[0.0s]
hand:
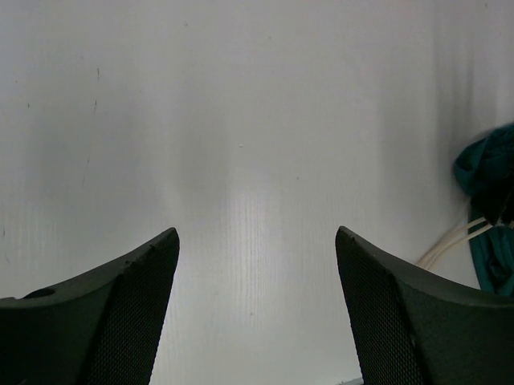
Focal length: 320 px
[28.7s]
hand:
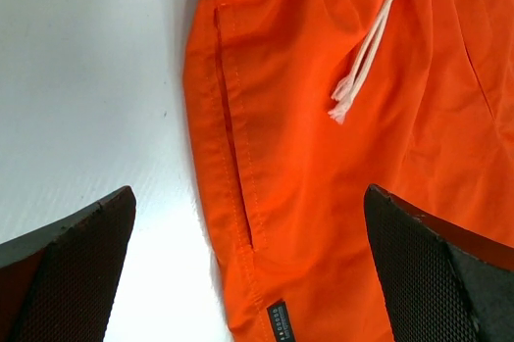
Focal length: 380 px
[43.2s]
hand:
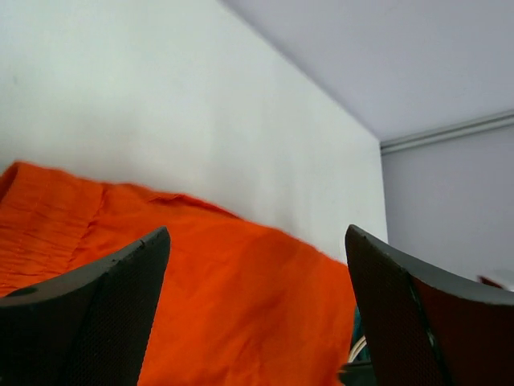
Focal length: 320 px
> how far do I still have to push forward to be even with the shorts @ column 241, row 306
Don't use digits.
four centimetres
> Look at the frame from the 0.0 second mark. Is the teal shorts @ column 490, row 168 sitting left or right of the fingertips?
right
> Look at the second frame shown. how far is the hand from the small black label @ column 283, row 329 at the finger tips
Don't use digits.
eleven centimetres
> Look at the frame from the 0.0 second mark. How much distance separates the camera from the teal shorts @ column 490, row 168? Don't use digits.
forty centimetres
